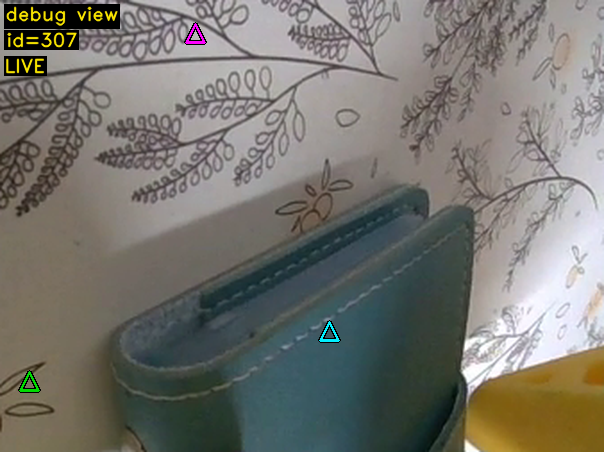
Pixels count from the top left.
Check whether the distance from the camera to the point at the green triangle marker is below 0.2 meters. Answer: yes
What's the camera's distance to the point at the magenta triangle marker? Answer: 0.089 meters
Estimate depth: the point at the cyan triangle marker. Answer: 0.101 meters
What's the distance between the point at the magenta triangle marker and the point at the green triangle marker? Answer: 0.049 meters
